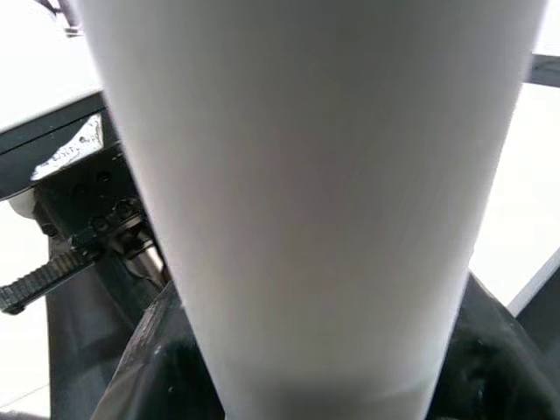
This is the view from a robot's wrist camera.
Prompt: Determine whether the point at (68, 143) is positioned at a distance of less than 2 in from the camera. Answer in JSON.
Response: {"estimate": false}

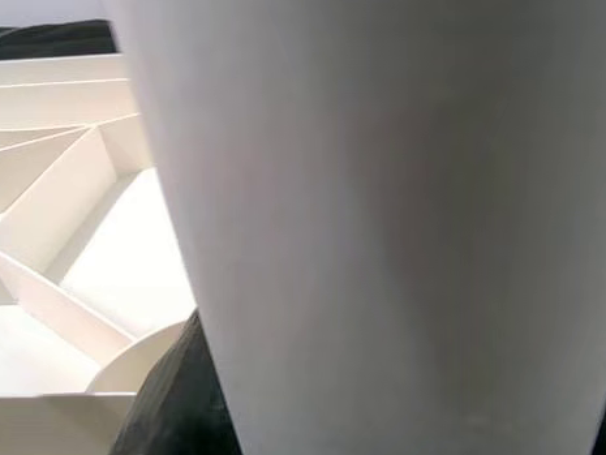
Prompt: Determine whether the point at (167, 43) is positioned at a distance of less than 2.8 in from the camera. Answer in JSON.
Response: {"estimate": true}

